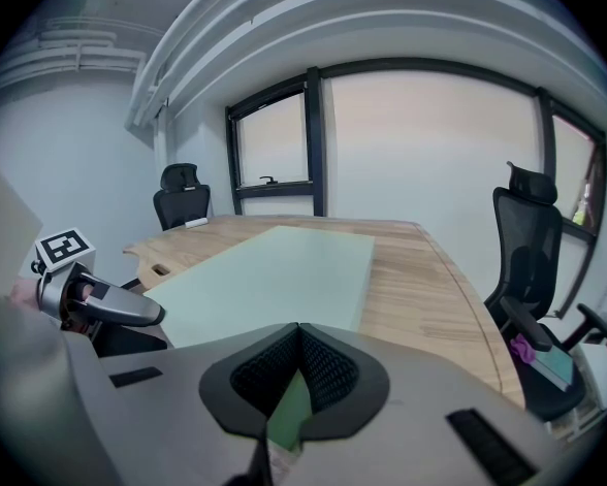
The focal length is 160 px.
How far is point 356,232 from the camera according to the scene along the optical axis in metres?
0.535

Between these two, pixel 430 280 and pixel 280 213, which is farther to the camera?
pixel 280 213

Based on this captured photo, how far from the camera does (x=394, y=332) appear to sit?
6.30 inches

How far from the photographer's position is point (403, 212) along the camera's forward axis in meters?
0.942

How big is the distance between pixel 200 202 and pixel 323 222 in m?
1.124

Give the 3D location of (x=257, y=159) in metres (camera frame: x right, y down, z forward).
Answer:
(-0.424, -0.777, 1.321)

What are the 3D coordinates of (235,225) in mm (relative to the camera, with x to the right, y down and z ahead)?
(-351, -92, 772)

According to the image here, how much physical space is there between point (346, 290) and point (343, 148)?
3.646ft

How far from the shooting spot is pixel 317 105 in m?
0.864

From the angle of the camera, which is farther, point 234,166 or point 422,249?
point 234,166

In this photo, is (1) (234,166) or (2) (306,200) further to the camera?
(1) (234,166)

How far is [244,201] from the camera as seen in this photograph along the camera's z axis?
5.097ft

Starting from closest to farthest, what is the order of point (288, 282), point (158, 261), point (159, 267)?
point (288, 282) → point (159, 267) → point (158, 261)

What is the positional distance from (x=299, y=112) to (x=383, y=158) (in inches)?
28.09

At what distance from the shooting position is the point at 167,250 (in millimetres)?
493

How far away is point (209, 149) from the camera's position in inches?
47.00

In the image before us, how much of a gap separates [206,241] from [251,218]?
42.6cm

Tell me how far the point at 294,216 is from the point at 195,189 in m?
0.879

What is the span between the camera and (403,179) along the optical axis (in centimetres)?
87.4

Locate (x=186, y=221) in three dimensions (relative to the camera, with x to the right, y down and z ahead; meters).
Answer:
(-0.980, -0.185, 1.125)

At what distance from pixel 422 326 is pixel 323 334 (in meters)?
0.165

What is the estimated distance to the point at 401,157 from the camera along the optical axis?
0.833 m

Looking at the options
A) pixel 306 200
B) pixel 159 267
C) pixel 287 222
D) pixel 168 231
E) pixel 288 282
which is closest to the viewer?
pixel 288 282
